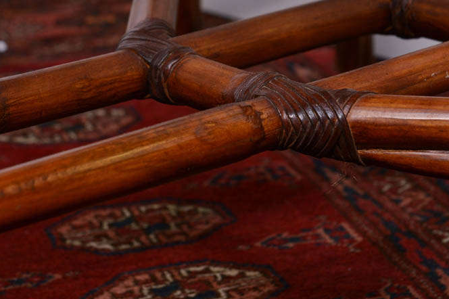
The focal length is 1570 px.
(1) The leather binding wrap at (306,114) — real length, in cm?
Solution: It's 8.0 cm long.
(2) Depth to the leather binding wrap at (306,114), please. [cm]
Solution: About 88.5 cm.
